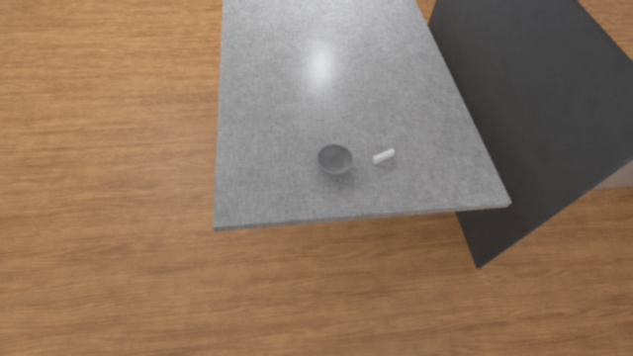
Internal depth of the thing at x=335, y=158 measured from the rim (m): 0.027
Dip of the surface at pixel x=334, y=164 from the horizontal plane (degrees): 0
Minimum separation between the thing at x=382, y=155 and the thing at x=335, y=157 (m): 0.060
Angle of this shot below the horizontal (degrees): 57
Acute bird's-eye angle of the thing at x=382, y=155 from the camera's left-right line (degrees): 30
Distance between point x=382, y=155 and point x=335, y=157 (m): 0.136
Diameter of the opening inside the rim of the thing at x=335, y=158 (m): 0.100
